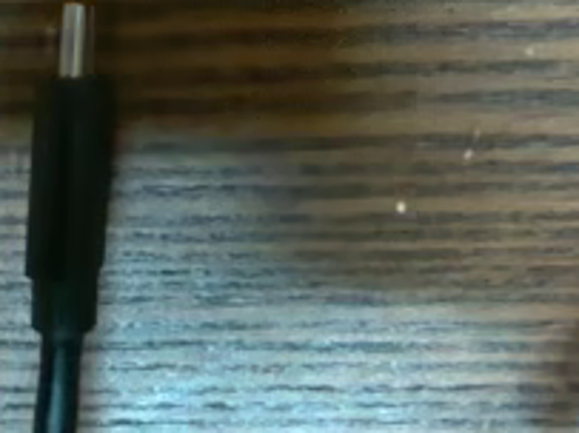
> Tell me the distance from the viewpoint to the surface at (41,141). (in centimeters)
~9.3 centimeters.
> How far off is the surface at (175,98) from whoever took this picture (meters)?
~0.098 meters.
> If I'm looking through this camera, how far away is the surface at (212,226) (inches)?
~4.1 inches.
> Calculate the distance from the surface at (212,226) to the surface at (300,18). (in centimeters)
~2.5 centimeters.
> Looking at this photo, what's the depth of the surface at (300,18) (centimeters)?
~9.6 centimeters.
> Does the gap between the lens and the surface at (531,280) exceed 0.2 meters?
Nope.
